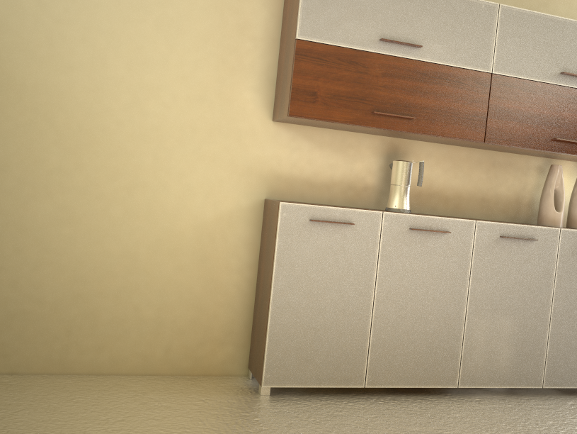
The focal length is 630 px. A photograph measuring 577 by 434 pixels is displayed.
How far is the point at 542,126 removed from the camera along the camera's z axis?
3617 mm

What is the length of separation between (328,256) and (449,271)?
732 mm

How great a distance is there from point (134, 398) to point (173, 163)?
48.0 inches

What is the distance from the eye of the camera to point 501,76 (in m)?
3.52

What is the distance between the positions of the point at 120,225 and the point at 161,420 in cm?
105

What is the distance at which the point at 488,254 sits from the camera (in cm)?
358

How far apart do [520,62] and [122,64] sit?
2208 mm

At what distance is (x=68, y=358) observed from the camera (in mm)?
3337

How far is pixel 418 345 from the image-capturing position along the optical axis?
3.50 m

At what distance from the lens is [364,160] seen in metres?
3.70

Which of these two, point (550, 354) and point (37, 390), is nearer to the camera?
point (37, 390)

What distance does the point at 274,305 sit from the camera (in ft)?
10.7

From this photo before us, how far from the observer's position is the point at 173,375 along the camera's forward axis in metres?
3.49

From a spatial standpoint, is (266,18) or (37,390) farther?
(266,18)

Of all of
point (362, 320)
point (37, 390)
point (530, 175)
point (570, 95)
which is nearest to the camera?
point (37, 390)

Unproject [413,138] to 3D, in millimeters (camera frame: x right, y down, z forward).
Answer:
(737, -463, 3686)

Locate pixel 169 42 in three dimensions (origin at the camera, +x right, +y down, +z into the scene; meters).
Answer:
(-0.63, -0.93, 3.36)

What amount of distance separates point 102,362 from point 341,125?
1.80 m

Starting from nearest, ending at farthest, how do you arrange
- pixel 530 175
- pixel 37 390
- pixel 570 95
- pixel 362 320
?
pixel 37 390 → pixel 362 320 → pixel 570 95 → pixel 530 175

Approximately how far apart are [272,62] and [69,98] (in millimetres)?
1097

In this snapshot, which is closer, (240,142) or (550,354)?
(240,142)

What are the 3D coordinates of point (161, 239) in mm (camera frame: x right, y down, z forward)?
(-688, 120, 3419)

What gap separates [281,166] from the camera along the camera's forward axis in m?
3.57
